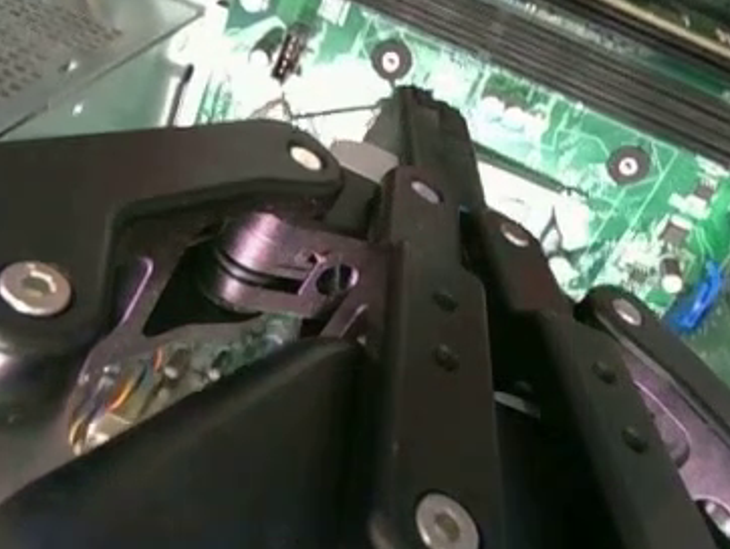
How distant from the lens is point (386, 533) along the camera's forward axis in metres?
0.063

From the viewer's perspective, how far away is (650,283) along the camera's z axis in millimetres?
248

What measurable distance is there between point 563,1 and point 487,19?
0.068 feet

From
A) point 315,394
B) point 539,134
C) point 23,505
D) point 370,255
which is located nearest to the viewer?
point 23,505

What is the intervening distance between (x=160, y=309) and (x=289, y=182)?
0.95 inches

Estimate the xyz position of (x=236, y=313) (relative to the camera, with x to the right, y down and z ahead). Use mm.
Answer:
(-18, 5, 115)

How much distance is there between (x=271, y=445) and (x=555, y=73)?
17.2 cm

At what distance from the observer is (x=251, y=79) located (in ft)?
0.786

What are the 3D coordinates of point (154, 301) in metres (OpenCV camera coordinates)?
(-0.027, 0.003, 0.104)

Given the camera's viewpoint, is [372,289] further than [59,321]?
Yes

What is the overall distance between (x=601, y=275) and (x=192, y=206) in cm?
18.2

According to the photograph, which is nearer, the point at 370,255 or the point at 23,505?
the point at 23,505

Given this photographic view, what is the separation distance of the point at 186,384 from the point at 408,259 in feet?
0.703

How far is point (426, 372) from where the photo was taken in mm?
82

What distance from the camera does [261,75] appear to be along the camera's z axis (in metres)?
0.238

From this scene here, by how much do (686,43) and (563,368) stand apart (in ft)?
0.474

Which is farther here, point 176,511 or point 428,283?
point 428,283

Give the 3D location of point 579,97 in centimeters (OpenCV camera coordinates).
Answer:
(6.0, -5.0, 22.2)

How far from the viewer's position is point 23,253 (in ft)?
0.243

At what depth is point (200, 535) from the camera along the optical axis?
63 millimetres

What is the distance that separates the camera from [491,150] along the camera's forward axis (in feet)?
0.775

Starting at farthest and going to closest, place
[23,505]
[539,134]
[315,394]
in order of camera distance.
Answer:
[539,134] → [315,394] → [23,505]

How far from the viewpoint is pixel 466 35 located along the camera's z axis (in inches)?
8.55
